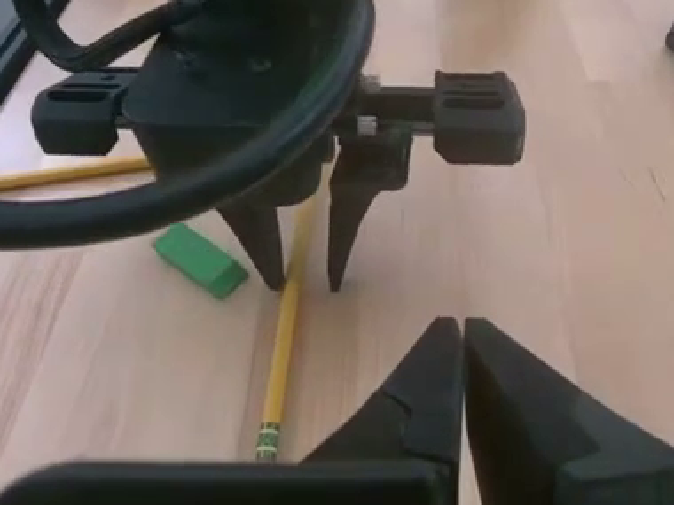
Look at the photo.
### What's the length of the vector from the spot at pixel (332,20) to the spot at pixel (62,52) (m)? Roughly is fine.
About 0.08 m apart.

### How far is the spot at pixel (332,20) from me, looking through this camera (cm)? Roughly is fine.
I'd estimate 19 cm.

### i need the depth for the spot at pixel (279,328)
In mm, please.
Looks like 266 mm.

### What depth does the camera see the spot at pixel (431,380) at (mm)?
Around 77 mm.

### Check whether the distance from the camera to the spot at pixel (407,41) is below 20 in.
yes

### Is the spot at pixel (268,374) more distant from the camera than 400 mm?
no

